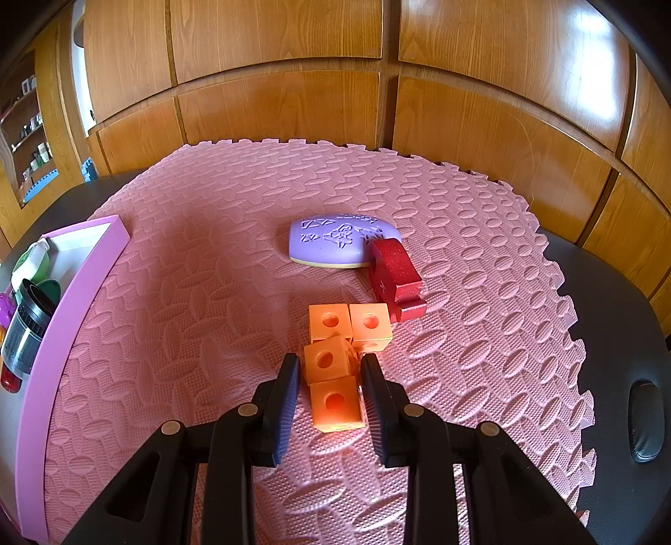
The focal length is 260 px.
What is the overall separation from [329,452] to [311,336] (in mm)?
56

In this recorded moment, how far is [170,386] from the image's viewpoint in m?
0.12

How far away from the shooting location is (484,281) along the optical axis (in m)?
0.17

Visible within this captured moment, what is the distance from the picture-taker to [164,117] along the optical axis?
0.35 m

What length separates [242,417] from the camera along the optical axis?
0.07 metres

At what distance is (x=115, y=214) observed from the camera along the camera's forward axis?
0.23 m

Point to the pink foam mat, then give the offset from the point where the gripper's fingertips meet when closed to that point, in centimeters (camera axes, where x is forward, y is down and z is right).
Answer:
(188, 315), offset (1.8, -2.2, -9.2)

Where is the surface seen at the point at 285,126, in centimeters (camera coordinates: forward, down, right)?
(34.0, -26.0, -7.0)

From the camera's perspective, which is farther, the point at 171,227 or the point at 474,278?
the point at 171,227

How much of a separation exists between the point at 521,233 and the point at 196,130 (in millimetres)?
540

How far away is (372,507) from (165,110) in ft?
2.06

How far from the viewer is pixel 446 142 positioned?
0.29m

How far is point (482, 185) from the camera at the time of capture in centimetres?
27.4

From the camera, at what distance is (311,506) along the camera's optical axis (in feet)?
0.28

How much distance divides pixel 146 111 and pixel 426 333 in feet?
2.09

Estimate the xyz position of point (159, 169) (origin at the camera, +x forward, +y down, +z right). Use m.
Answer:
(0.312, -0.198, -0.274)

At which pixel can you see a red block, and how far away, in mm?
[396, 281], 125 mm

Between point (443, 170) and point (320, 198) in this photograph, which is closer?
point (320, 198)

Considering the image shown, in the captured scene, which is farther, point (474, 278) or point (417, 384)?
point (474, 278)
